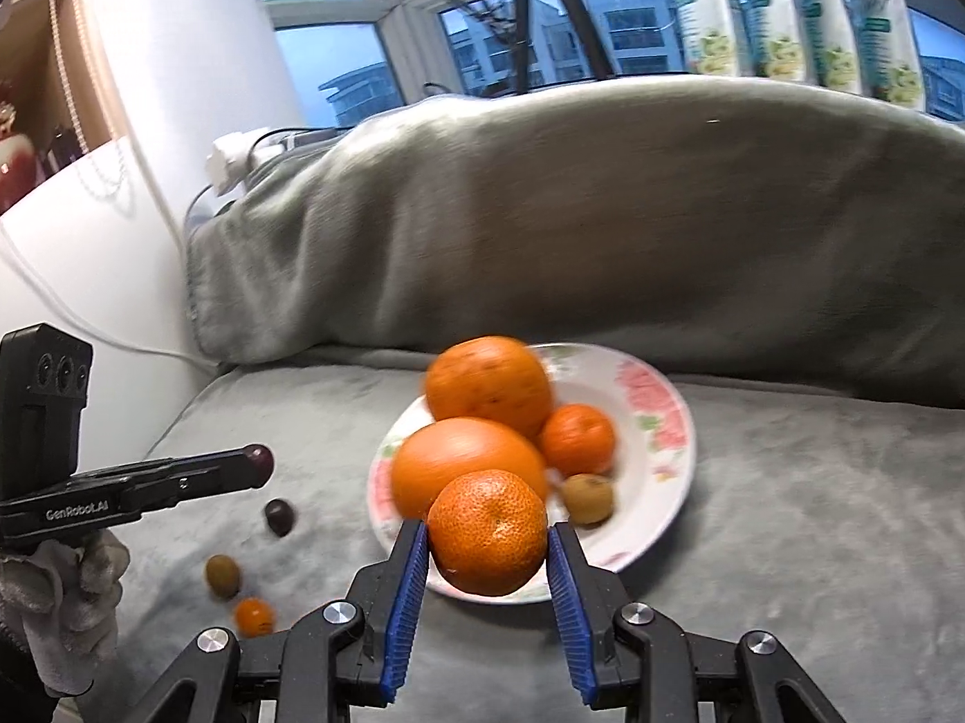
Does the dark fruit seen at (277,513) fail to be farther from the camera than the small orange fruit seen at (488,523)?
Answer: no
On the horizontal interval spanning the centers of the dark fruit seen at (277,513) and the small orange fruit seen at (488,523), which end, left or right, is the dark fruit seen at (277,513) at?
Answer: left
Someone behind the camera is looking at the dark fruit seen at (277,513). Which way should they turn their head to see the small orange fruit seen at (488,523), left or right?
Answer: right
